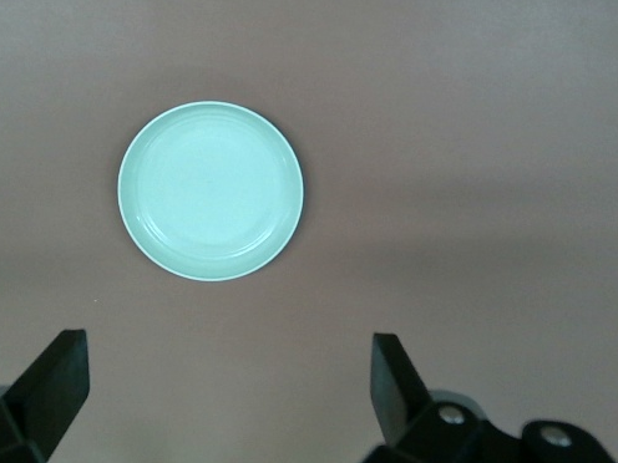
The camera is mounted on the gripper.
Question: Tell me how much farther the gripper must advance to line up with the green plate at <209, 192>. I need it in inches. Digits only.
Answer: 14.8

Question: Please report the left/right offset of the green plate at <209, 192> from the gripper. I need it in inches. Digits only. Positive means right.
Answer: -1.9

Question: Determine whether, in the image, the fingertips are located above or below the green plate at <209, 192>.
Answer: below

